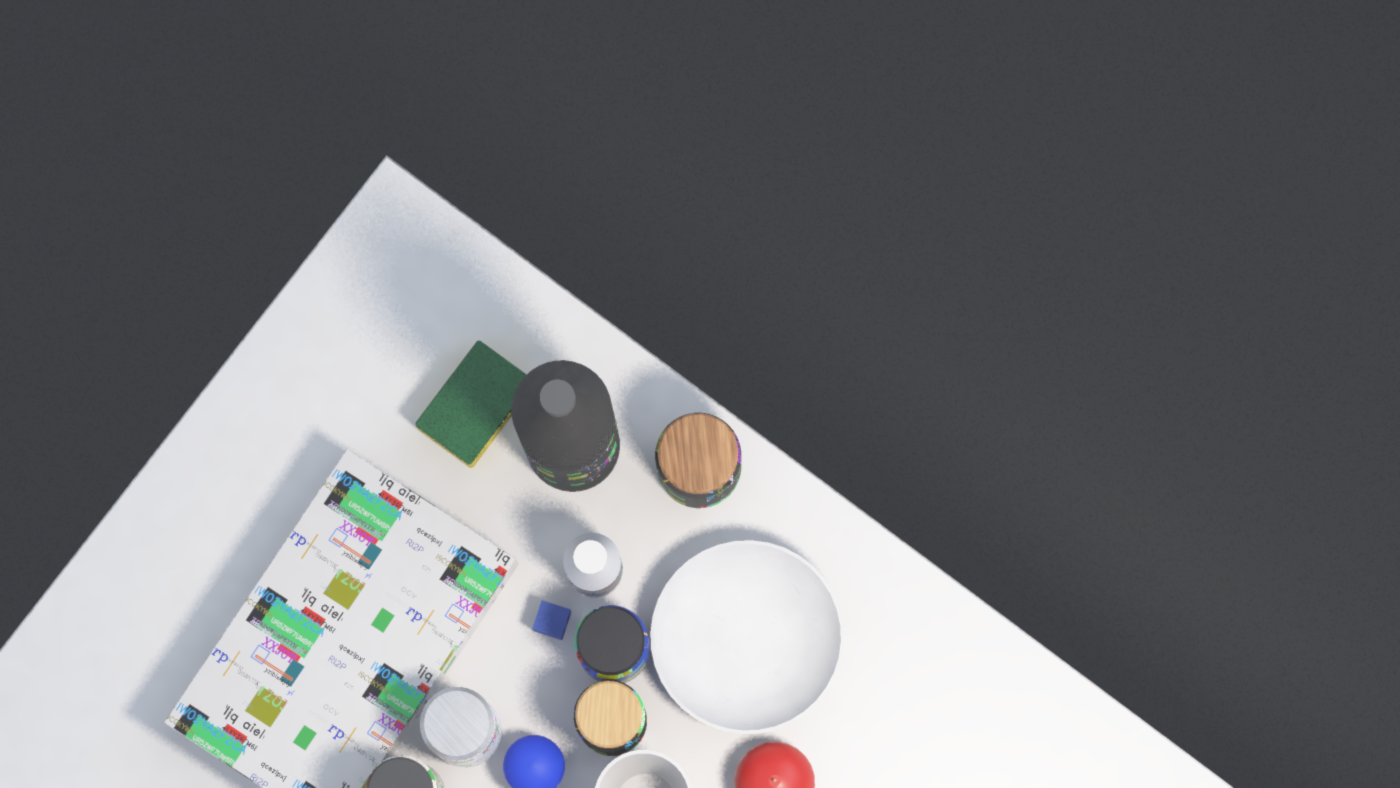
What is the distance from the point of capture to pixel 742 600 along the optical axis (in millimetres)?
3608

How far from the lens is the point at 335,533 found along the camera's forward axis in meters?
3.572

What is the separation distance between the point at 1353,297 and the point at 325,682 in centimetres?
143.3

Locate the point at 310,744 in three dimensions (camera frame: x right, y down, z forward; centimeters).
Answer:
(-35.4, 31.8, 354.5)

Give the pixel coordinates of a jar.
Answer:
[698, 460]

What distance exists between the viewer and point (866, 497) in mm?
4390

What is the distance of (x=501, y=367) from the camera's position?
3613 mm

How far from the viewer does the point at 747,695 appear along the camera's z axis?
141.42 inches

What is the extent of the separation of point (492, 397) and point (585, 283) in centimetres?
83.2

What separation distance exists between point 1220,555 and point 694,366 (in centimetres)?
62.8

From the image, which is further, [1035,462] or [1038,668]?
[1035,462]

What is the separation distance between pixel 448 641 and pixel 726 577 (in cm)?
26.4

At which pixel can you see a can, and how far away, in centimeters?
(460, 727), 347.6 centimeters

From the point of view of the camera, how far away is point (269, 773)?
11.618 feet

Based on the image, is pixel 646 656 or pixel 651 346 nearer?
pixel 646 656

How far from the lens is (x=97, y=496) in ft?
14.434

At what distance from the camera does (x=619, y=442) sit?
3615mm

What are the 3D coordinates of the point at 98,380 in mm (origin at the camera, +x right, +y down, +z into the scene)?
(-681, -15, 4419)
